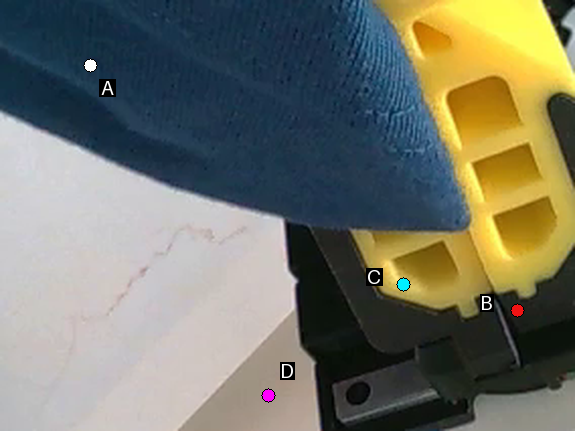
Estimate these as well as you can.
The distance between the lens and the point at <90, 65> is 4.0 inches.
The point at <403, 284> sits 5.7 inches from the camera.
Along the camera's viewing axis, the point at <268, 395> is 30.3 inches out.
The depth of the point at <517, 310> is 5.9 inches.
